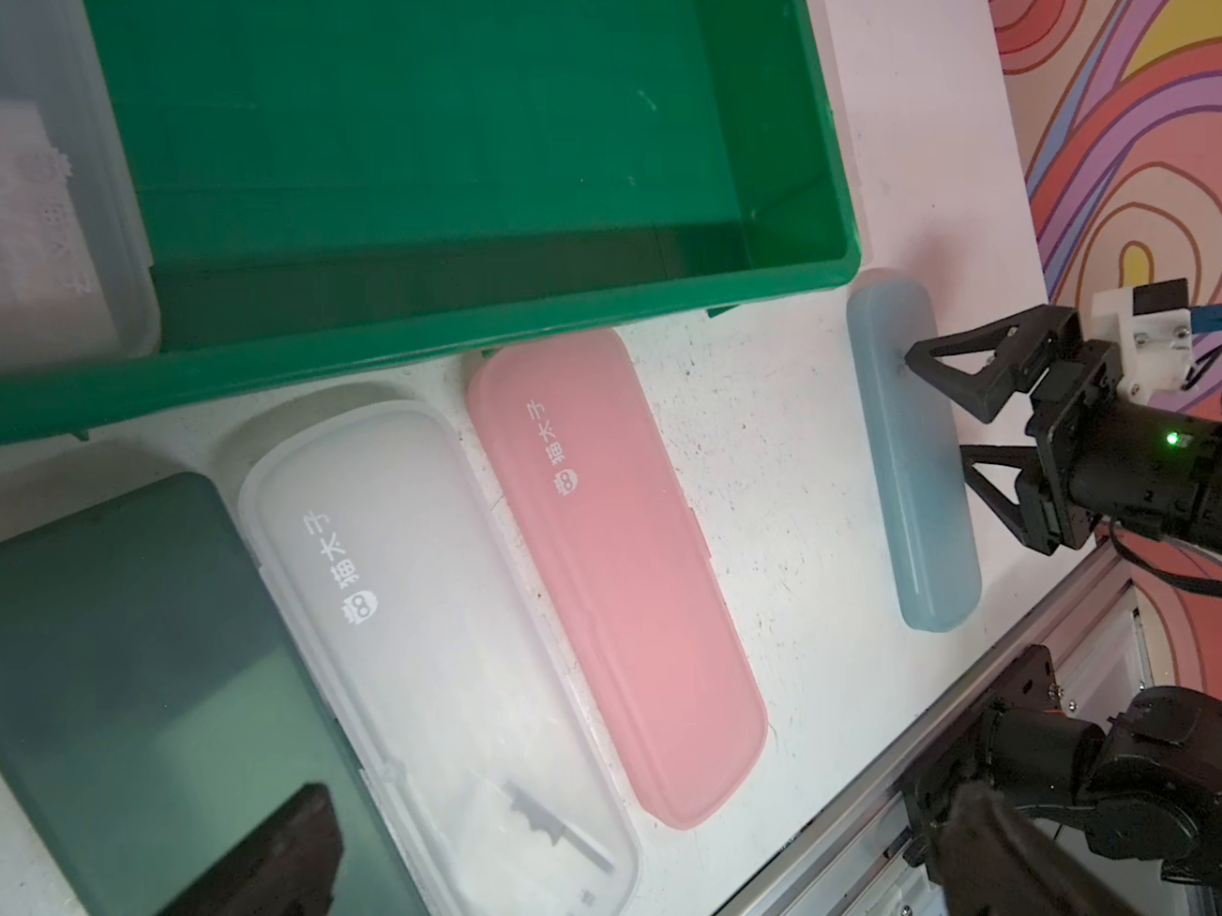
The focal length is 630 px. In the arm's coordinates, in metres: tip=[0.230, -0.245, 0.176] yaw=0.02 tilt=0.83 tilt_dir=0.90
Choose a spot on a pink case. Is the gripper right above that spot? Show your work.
Pink case: at (557, 402)
Where the gripper would land: (391, 678)
Gap right in the picture ≈ 0.060 m
Gap up in the picture ≈ 0.097 m
Picture right, in the arm's axes = (cos(yaw), sin(yaw)) = (cos(0.02), sin(0.02)) = (1.000, 0.020)
Picture up, in the arm's axes = (-sin(yaw), cos(yaw)) = (-0.020, 1.000)
Move = gap right · picture right + gap up · picture up = 0.060 · (1.000, 0.020) + 0.097 · (-0.020, 1.000) = (0.058, 0.098) m
New position = tip + move = (0.230, -0.245) + (0.058, 0.098) = (0.288, -0.147) m
Distance to move = √(0.058² + 0.098²) = 0.114 m
Lined up (within 0.02 m)? 0.114 ≥ 0.02, so no
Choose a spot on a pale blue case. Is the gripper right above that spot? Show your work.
Pale blue case: at (908, 414)
Where the gripper would land: (391, 678)
Gap right in the picture ≈ 0.313 m
Gap up in the picture ≈ 0.123 m
Picture right, in the arm's axes = (cos(yaw), sin(yaw)) = (cos(0.02), sin(0.02)) = (1.000, 0.020)
Picture up, in the arm's axes = (-sin(yaw), cos(yaw)) = (-0.020, 1.000)
Move = gap right · picture right + gap up · picture up = 0.313 · (1.000, 0.020) + 0.123 · (-0.020, 1.000) = (0.311, 0.129) m
New position = tip + move = (0.230, -0.245) + (0.311, 0.129) = (0.541, -0.116) m
Distance to move = √(0.311² + 0.129²) = 0.337 m
Lined up (within 0.02 m)? 0.337 ≥ 0.02, so no
